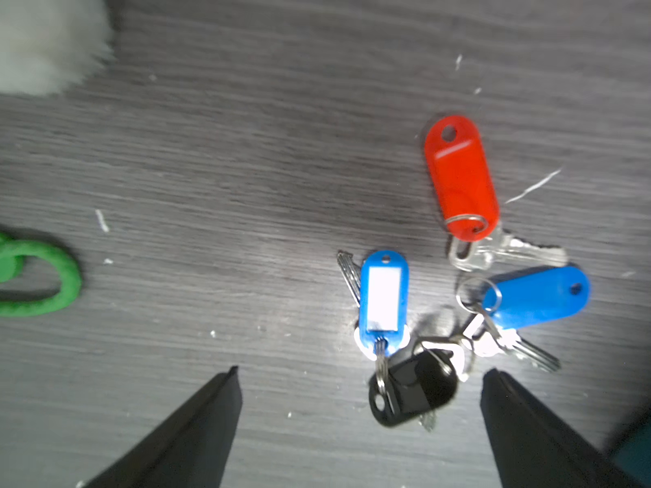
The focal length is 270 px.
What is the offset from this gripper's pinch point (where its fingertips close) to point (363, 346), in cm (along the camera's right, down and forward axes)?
(0.9, 0.0, 3.9)

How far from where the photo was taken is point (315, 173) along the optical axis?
115 mm

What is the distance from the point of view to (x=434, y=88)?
10.0cm

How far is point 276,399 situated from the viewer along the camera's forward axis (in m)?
0.150

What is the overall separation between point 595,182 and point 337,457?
18.1 cm

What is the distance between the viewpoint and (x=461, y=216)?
0.343 ft

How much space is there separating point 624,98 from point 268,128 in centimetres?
14.0

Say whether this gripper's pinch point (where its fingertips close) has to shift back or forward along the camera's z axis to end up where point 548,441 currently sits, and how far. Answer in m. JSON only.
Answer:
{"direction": "back", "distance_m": 0.036}

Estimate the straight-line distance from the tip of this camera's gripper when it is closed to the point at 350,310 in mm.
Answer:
39

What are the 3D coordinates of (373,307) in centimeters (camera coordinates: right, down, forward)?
(2.3, 2.7, 12.4)

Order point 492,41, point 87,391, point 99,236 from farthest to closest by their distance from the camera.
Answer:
1. point 87,391
2. point 99,236
3. point 492,41

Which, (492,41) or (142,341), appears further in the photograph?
(142,341)

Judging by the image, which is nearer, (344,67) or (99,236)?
(344,67)

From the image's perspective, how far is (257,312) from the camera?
13.7cm

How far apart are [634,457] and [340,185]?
0.644 ft

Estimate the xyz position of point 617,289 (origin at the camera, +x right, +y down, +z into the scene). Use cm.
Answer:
(13.5, 2.0, 11.2)

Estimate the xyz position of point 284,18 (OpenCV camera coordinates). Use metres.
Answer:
(-0.015, -0.078, 0.100)

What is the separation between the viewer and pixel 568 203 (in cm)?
10.5

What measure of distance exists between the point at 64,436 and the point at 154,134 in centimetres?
16.9

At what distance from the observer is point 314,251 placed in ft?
0.408

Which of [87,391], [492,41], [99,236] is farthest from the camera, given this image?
[87,391]

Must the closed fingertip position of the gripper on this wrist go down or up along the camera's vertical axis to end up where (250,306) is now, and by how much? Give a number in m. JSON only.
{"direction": "up", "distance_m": 0.020}

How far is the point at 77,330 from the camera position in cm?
15.0

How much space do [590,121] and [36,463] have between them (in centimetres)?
32.6

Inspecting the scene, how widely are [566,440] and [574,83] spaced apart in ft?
0.372

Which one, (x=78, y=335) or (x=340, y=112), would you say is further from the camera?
(x=78, y=335)

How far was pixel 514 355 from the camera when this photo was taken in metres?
0.127
